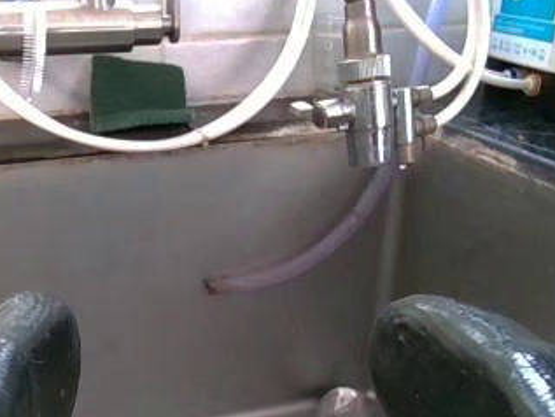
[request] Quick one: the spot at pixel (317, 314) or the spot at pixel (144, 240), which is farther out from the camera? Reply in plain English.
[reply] the spot at pixel (317, 314)
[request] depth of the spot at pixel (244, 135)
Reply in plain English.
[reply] About 0.452m from the camera.
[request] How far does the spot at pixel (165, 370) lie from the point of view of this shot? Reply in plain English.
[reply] About 0.487m from the camera.
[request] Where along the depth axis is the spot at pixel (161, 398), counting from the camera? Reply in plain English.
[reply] 0.495m, roughly.
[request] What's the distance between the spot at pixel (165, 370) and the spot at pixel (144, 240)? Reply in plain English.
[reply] 0.102m or so.
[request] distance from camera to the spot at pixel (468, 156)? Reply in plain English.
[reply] It's about 0.433m away.
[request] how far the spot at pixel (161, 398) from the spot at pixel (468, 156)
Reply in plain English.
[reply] I get 0.261m.
